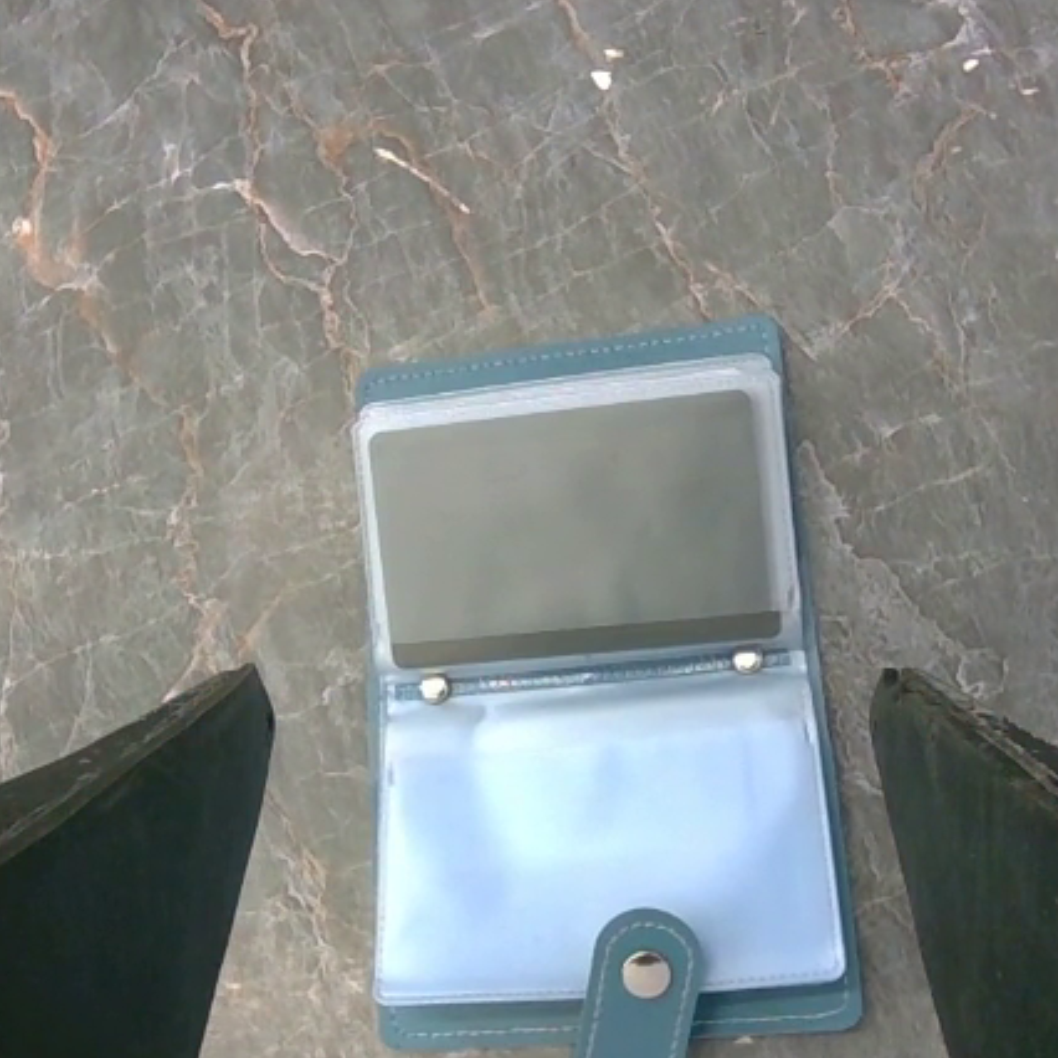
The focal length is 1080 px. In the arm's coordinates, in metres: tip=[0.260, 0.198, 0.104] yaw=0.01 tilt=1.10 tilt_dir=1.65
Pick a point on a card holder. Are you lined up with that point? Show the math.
Card holder: at (602, 741)
Where the gripper would land if lowered vertically: (624, 729)
Error right in the image ≈ -0.005 m
Error up in the image ≈ -0.002 m
Image right, in the arm's axes = (cos(yaw), sin(yaw)) = (cos(0.01), sin(0.01)) = (1.000, 0.010)
Image up, in the arm's axes = (-sin(yaw), cos(yaw)) = (-0.010, 1.000)
Move = error right · image right + error up · image up = -0.005 · (1.000, 0.010) + (-0.002) · (-0.010, 1.000) = (-0.005, -0.002) m
Target = tip + move = (0.260, 0.198) + (-0.005, -0.002) = (0.255, 0.196) m
Distance to move = √((-0.005)² + (-0.002)²) = 0.005 m
Lined up (within 0.02 m)? 0.005 < 0.02, so yes
